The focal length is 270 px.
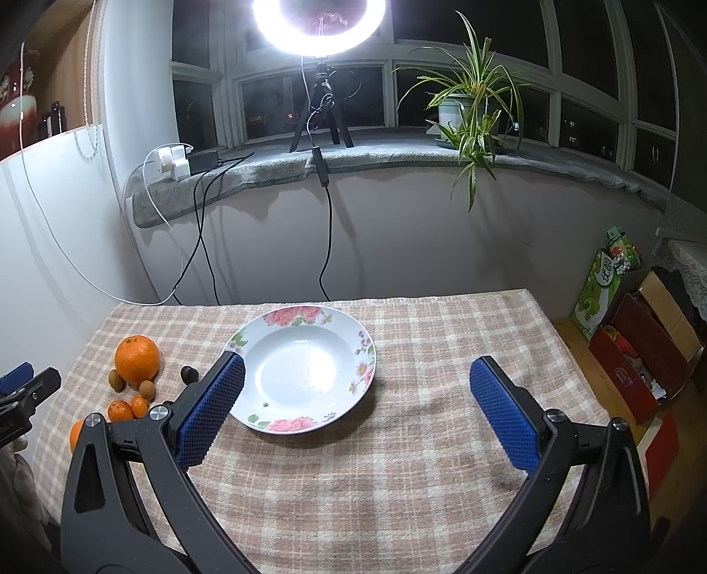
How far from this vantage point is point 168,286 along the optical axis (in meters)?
0.572

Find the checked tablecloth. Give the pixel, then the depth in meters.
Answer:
[397, 464], 0.204 meters

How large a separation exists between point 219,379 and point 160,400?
29.1 centimetres

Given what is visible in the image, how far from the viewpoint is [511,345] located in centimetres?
30.7

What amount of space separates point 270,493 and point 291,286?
440 mm

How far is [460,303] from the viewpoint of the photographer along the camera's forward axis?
15.16 inches

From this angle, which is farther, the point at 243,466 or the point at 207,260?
the point at 207,260

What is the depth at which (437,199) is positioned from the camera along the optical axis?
47.3 cm

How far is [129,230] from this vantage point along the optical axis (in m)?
0.474

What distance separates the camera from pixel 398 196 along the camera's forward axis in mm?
470

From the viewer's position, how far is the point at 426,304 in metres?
0.390

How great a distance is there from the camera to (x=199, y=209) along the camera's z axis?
0.468 metres

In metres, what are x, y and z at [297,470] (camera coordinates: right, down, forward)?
(-0.054, 0.176, 0.201)

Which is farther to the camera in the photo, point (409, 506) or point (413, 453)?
point (413, 453)

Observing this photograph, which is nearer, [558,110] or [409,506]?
[409,506]

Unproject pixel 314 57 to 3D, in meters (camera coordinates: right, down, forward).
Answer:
(-0.083, -0.450, 0.413)

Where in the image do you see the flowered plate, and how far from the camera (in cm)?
[362, 349], 29.4 cm

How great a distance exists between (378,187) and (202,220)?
1.131 ft

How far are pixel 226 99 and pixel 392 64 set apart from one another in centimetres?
73.2
